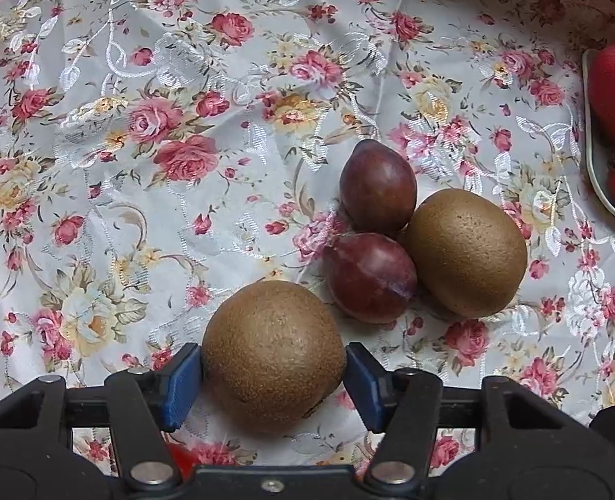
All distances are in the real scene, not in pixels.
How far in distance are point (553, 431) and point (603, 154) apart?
0.227m

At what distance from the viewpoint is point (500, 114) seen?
0.696 feet

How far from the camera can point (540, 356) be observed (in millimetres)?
184

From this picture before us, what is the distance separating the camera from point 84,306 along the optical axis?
162mm

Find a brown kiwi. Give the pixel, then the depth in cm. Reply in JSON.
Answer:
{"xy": [274, 355], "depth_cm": 12.2}

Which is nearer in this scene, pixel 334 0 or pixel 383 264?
pixel 383 264

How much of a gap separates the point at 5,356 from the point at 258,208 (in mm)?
141

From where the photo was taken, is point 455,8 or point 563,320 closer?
point 563,320

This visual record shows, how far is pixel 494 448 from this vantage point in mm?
64

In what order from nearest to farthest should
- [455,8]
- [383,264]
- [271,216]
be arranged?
[383,264] < [271,216] < [455,8]

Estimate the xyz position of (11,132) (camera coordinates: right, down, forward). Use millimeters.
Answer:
(-161, -66, 175)

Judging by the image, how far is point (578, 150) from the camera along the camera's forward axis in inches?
8.44

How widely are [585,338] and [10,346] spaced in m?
0.300

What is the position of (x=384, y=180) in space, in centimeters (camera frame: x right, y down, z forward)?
(3.2, -2.8, 16.5)

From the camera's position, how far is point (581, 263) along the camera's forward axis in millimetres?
199

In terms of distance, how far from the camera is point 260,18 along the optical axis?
0.674 ft

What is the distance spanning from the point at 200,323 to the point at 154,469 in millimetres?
112

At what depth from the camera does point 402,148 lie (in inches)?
7.76
